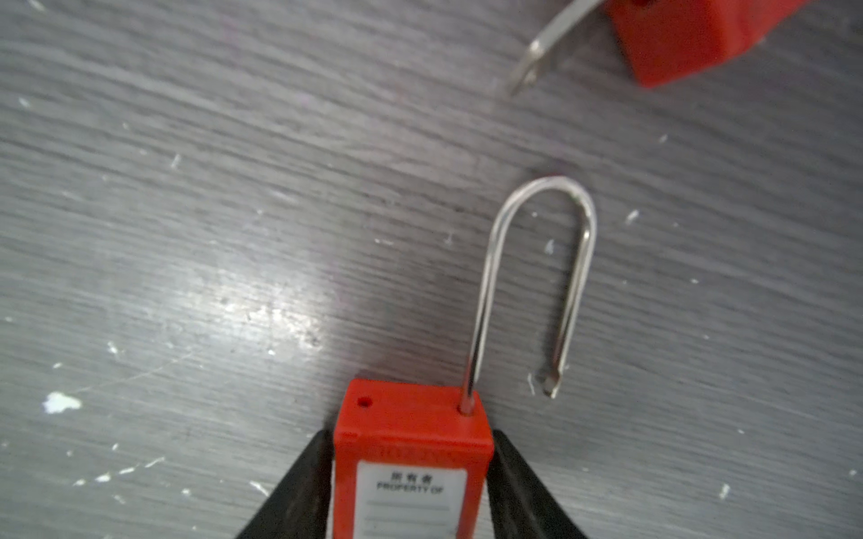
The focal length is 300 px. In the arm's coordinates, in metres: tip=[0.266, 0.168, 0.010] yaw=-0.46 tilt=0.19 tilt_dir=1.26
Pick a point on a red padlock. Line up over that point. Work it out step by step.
Red padlock: at (411, 436)
Spot straight below the gripper: (409, 444)
Error right in the image ≈ 0.002 m
Error up in the image ≈ 0.019 m
Image right, in the arm's axes = (cos(yaw), sin(yaw)) = (cos(-0.46), sin(-0.46)) = (0.896, -0.444)
Image up, in the arm's axes = (-sin(yaw), cos(yaw)) = (0.444, 0.896)
Move = error right × image right + error up × image up = 0.002 × (0.896, -0.444) + 0.019 × (0.444, 0.896) = (0.010, 0.016) m
New position = tip + move = (0.266, 0.168) + (0.010, 0.016) = (0.276, 0.184) m
Length of the move = √(0.010² + 0.016²) = 0.019 m
Lined up before moving (within 0.02 m)? 0.019 < 0.02, so yes
